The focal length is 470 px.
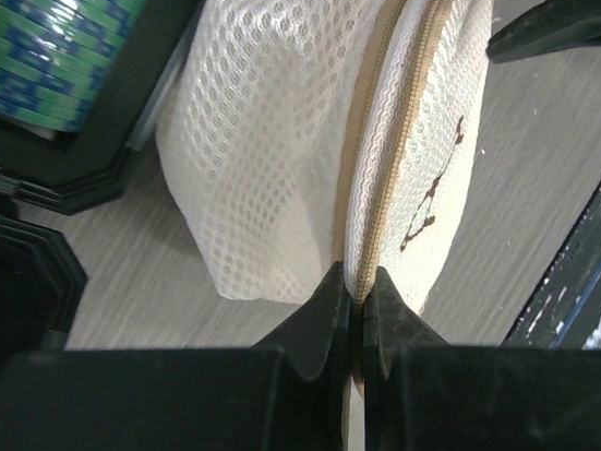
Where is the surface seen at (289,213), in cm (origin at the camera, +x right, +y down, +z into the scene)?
(-0.3, -0.4, 17.1)

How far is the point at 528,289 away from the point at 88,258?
0.301 metres

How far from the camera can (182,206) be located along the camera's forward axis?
183 millimetres

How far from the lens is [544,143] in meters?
0.304

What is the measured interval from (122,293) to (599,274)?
1.229ft

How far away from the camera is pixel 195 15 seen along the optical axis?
5.77 inches

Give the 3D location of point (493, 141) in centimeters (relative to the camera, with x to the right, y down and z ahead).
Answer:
(12.2, -5.3, 28.4)

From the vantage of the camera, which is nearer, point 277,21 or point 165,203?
point 277,21

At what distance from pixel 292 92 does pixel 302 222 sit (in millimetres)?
46

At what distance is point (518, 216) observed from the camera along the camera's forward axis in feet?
1.038

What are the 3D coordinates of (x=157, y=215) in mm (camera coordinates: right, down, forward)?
(-61, -4, 215)

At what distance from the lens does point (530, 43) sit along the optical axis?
0.423 ft

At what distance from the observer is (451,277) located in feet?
1.006

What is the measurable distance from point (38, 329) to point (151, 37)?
0.089 metres

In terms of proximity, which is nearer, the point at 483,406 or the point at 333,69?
the point at 483,406

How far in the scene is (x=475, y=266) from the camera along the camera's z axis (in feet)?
1.029

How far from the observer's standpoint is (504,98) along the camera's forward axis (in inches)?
10.89

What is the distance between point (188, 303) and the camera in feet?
0.772

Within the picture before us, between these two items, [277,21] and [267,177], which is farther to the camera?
[267,177]

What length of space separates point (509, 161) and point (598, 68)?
9.9 centimetres

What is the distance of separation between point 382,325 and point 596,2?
0.096 meters

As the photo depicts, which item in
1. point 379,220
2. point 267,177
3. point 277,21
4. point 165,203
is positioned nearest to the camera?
point 379,220

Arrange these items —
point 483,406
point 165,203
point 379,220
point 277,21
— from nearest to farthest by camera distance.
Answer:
1. point 483,406
2. point 379,220
3. point 277,21
4. point 165,203
